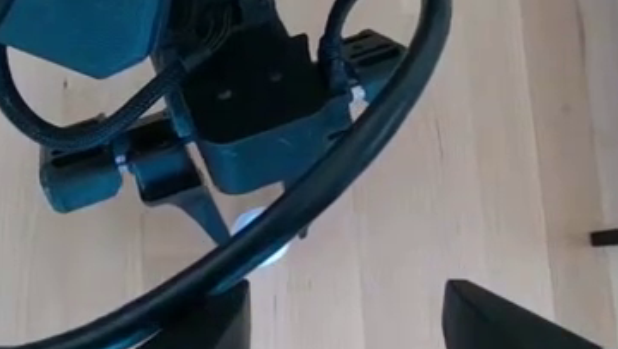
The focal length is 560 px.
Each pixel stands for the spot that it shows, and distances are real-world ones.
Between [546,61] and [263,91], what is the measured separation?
30.5cm

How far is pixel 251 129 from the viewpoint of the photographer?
197 mm

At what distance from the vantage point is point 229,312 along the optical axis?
0.090 meters

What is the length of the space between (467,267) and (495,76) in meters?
0.142

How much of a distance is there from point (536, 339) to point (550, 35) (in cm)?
40.8

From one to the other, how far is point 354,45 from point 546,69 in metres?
0.218

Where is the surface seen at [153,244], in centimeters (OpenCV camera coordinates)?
(-10.0, 4.5, 35.2)

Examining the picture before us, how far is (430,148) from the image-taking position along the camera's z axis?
401mm

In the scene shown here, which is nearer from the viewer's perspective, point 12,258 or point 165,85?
point 165,85

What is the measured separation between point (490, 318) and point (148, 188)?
19.3 cm

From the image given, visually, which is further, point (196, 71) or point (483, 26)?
point (483, 26)

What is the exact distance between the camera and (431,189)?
0.395m

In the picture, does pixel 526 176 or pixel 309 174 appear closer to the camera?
pixel 309 174

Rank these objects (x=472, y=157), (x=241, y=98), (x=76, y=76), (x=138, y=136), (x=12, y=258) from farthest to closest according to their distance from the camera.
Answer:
1. (x=472, y=157)
2. (x=76, y=76)
3. (x=12, y=258)
4. (x=138, y=136)
5. (x=241, y=98)

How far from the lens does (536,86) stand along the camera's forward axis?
16.78 inches

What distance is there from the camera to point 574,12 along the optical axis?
44.4 centimetres

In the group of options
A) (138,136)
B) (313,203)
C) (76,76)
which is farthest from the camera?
(76,76)

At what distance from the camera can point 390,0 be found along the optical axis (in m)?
0.415

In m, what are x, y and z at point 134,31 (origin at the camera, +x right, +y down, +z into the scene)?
(-0.048, -0.039, 0.155)

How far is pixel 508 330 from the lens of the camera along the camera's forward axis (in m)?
0.082

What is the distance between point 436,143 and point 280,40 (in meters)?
0.215

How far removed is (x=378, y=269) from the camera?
377mm

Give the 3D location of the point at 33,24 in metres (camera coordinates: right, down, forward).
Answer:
(-0.077, -0.041, 0.154)
